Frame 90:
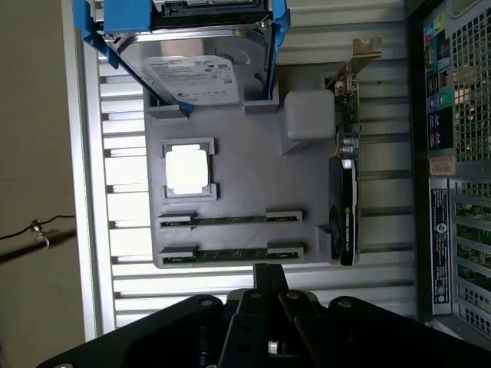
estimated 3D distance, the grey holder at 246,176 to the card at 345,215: 11.3 centimeters
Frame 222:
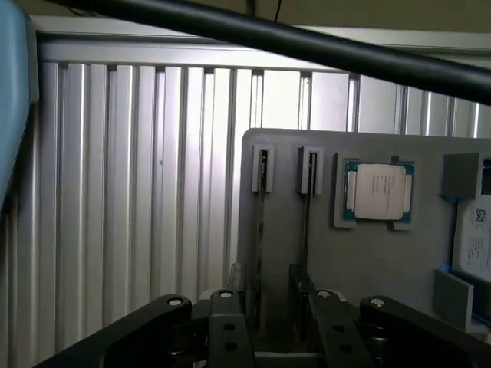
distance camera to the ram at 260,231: 24.0 centimeters
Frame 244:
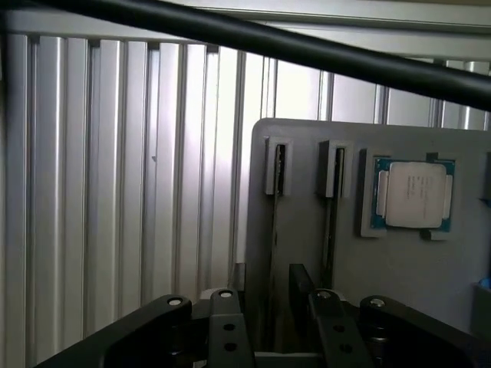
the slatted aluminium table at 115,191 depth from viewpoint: 20.7 centimeters
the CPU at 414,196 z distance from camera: 19.2 centimeters
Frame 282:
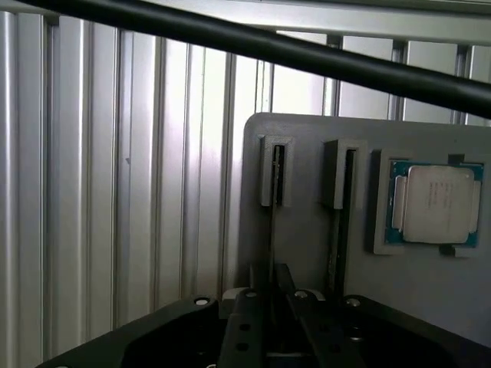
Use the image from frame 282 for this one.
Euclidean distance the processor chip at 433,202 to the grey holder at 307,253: 7.4 centimeters
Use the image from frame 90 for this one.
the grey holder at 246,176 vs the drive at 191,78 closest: the drive
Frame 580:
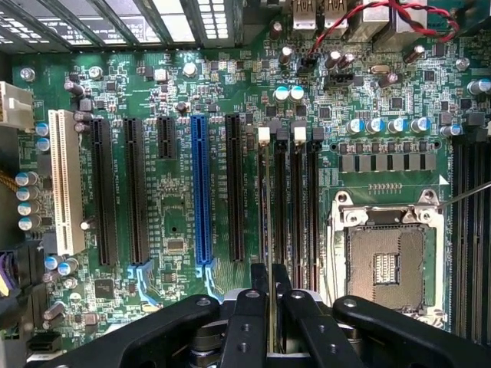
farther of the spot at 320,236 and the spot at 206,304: the spot at 320,236
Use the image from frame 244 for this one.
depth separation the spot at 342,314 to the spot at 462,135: 11.2 centimeters
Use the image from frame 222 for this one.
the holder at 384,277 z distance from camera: 24.4 centimeters
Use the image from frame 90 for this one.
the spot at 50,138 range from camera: 119.3 centimeters
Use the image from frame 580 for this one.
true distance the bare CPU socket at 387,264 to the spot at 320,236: 4.8 centimeters
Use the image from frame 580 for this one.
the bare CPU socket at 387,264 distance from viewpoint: 19.4 centimeters
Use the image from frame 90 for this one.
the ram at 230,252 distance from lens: 31.6 centimeters
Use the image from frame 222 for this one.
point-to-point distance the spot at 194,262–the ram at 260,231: 6.2 centimeters
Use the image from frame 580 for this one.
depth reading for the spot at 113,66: 18.6 centimeters
